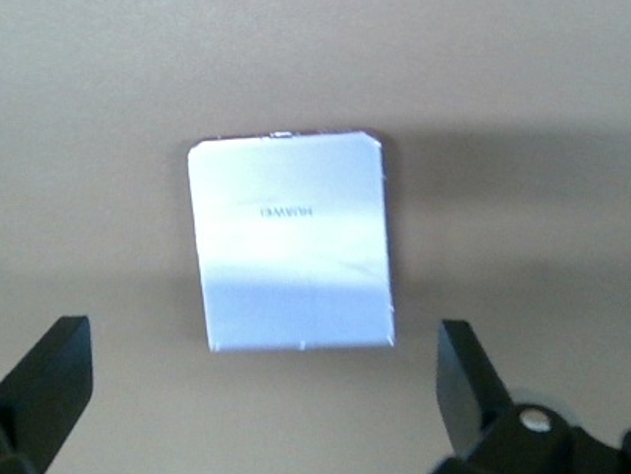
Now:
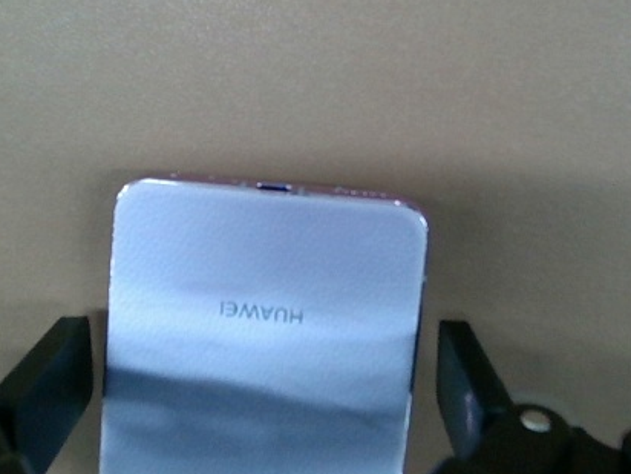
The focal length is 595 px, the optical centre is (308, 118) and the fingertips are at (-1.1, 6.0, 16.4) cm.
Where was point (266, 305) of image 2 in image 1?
[288, 207]
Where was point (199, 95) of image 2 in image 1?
[228, 85]
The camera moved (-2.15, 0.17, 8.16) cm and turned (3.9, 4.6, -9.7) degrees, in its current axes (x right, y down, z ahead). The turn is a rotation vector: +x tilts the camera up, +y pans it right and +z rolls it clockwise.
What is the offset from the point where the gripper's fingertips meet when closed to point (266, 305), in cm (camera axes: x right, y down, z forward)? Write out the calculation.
Same point in image 1: (288, 207)
Lens distortion: small
Corrected for the turn = (288, 207) rotated by (-3.9, -4.6, 9.7) degrees = (221, 241)
Shift in y = 241 - 305 = -64 px
Pixels from centre = 241 - 118 = 123 px
Depth = (focal length * move down - pixels from centre * move ahead) / shift = (595 * 0.17 - 123 * 8.16) / (-64) = (101.15 - 1003.68) / (-64) = -902.53 / (-64) = 14.1 cm
Right of the camera = (x - centre x) * depth / focal length = (266 - 308) * 14.1 / 595 = -1.0 cm
Down from the camera = (y - centre y) * depth / focal length = (305 - 118) * 14.1 / 595 = 4.4 cm
Offset = (right, down, depth) - fingertips = (-1.0, 4.4, 14.1) - (-1.1, 6.0, 16.4) = (0.1, -1.6, -2.3) cm
Between the fingers? no
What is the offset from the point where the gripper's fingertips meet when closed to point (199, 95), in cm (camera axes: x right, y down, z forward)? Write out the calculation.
Same point in image 1: (228, 85)
Lens distortion: small
Corrected for the turn = (228, 85) rotated by (-3.9, -4.6, 9.7) degrees = (183, 108)
Shift in x = 183 - 199 = -16 px
Pixels from centre = 183 - 308 = -125 px
Depth = (focal length * move right - pixels from centre * move ahead) / shift = (595 * (-2.15) - (-125) * 8.16) / (-16) = (-1279.25 - (-1020)) / (-16) = -259.25 / (-16) = 16.2 cm
Right of the camera = (x - centre x) * depth / focal length = (199 - 308) * 16.2 / 595 = -3.0 cm
Down from the camera = (y - centre y) * depth / focal length = (95 - 118) * 16.2 / 595 = -0.6 cm
Offset = (right, down, depth) - fingertips = (-3.0, -0.6, 16.2) - (-1.1, 6.0, 16.4) = (-1.9, -6.6, -0.2) cm
Between the fingers? no
